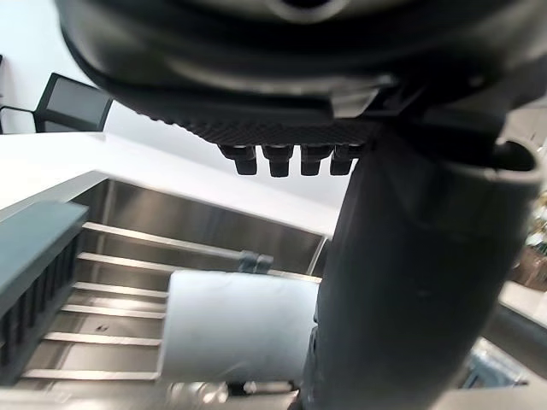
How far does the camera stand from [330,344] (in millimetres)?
74

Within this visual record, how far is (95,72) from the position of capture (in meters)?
0.047

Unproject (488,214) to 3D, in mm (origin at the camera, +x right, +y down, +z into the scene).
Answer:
(34, 0, 43)

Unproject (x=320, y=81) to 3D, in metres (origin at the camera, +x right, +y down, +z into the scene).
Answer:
(0.006, -0.025, 0.046)

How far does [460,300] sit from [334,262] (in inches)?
1.22

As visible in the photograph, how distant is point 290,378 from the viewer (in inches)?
5.30

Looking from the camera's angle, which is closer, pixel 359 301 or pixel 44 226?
pixel 359 301

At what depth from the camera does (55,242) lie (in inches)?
4.87

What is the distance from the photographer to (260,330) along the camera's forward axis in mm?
149

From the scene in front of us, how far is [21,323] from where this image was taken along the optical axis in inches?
4.43

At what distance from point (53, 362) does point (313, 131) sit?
0.809ft

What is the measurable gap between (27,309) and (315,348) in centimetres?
13.1

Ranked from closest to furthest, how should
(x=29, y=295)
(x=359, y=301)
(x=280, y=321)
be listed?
(x=359, y=301)
(x=29, y=295)
(x=280, y=321)

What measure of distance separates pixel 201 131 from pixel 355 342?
67 millimetres

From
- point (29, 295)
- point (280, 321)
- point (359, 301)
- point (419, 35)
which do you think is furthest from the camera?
point (280, 321)

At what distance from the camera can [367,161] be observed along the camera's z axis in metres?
0.061

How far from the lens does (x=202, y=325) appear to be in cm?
13.9

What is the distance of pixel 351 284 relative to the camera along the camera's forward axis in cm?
6.4

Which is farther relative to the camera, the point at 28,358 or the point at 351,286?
the point at 28,358

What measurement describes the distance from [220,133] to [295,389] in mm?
134

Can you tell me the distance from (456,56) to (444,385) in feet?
0.231

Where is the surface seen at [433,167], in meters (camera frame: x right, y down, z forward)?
(0.025, -0.009, 0.044)

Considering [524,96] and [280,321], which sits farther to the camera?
[280,321]
